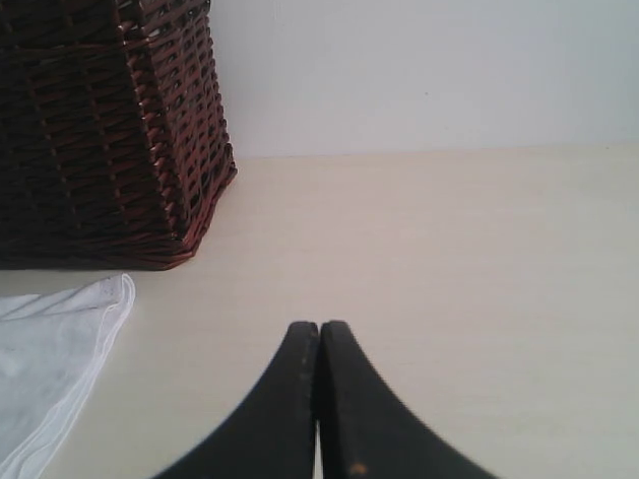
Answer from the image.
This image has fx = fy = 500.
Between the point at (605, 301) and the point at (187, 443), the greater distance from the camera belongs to the point at (605, 301).
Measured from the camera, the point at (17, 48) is 373 millimeters away.
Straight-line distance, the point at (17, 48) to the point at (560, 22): 541 millimeters.
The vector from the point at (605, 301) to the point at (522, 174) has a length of 227 millimeters.
